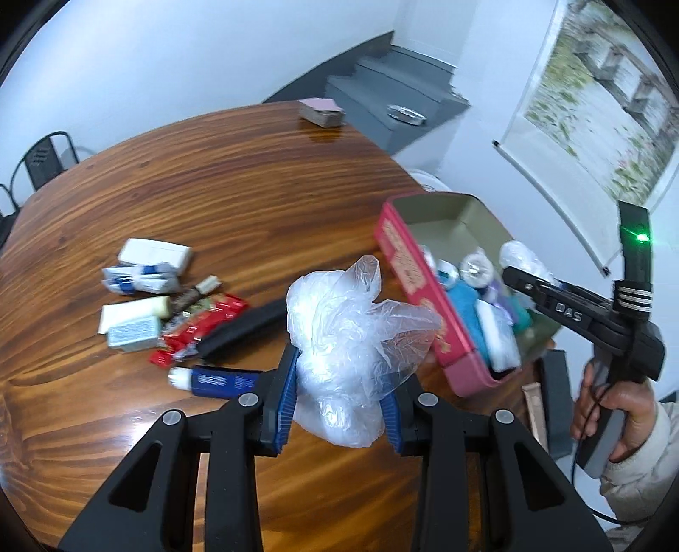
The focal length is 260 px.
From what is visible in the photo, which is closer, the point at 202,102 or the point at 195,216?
the point at 195,216

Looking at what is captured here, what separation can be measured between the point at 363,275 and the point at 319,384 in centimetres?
4.8

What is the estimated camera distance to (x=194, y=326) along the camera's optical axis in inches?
8.36

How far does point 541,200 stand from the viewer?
0.823m

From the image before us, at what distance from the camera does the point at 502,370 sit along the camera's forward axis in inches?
8.05

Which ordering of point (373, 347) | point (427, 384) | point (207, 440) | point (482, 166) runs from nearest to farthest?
point (207, 440)
point (373, 347)
point (427, 384)
point (482, 166)

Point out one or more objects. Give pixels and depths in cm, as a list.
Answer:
- white box (154, 255): 25.6 cm
- red wrapper (199, 327): 21.3 cm
- blue tube (216, 382): 19.1 cm
- table (211, 178): 36.8 cm
- black case (241, 327): 21.5 cm

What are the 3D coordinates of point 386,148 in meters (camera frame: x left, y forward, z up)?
(-0.261, 1.166, 0.678)

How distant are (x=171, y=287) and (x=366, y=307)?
0.758ft

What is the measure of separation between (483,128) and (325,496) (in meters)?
1.469

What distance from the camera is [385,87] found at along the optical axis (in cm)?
126.6

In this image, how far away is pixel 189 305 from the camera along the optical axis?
0.229 m

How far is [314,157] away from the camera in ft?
1.428

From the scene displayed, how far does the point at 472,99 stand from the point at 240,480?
1544 millimetres

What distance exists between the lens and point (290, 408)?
8.4 centimetres

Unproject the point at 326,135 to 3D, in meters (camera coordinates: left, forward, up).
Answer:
(0.017, 0.494, 0.316)

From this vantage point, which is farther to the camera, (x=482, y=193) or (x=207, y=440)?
(x=482, y=193)

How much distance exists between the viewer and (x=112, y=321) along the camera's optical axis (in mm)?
202
